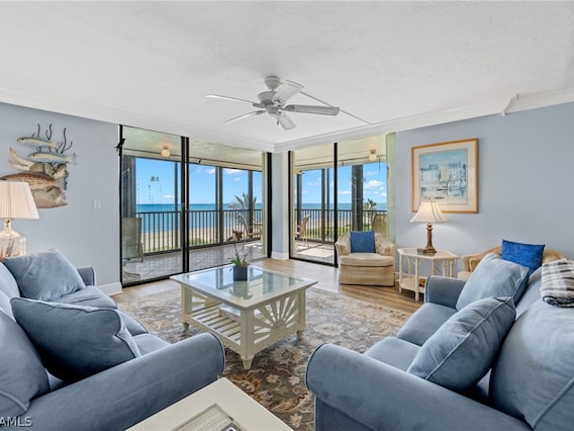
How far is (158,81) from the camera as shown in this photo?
276 centimetres

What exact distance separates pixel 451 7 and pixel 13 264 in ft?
11.5

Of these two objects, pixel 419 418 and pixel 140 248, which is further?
pixel 140 248

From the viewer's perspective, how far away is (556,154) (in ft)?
10.3

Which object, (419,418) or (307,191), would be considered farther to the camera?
(307,191)

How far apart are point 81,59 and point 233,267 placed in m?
2.20

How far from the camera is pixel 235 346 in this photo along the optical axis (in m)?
2.05

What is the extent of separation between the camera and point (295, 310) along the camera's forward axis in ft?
8.04

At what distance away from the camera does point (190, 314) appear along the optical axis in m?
2.59

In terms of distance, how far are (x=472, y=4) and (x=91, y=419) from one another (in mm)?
2721

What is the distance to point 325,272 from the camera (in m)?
4.87

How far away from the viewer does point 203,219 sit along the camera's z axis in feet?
21.4

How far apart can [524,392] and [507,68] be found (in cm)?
286

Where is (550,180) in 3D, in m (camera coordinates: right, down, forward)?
(2.98, -0.39, 3.18)

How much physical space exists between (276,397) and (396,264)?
3.22 metres

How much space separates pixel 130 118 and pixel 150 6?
2.41 m

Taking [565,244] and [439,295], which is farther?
[565,244]

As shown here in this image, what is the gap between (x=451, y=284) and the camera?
2143 millimetres

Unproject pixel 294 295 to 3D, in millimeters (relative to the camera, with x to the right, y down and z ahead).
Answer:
(66, 708, 2452)

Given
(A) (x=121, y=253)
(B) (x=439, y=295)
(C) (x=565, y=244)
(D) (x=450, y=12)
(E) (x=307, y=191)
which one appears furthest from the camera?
(E) (x=307, y=191)

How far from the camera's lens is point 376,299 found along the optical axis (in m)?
3.45

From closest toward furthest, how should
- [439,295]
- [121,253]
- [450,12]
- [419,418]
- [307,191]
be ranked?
[419,418] → [450,12] → [439,295] → [121,253] → [307,191]

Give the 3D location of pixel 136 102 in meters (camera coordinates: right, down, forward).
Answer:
(-1.81, -1.36, 3.34)
